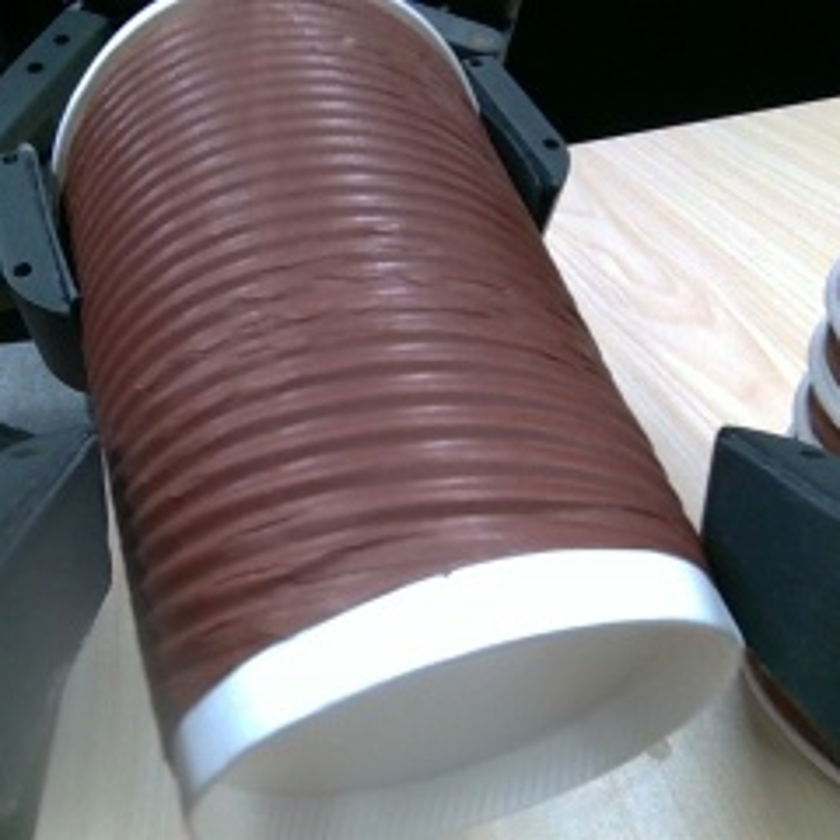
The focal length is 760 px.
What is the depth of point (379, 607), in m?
0.070
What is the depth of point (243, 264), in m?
0.092
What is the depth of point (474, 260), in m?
0.095
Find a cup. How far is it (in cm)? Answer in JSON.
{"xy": [348, 400], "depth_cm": 8.1}
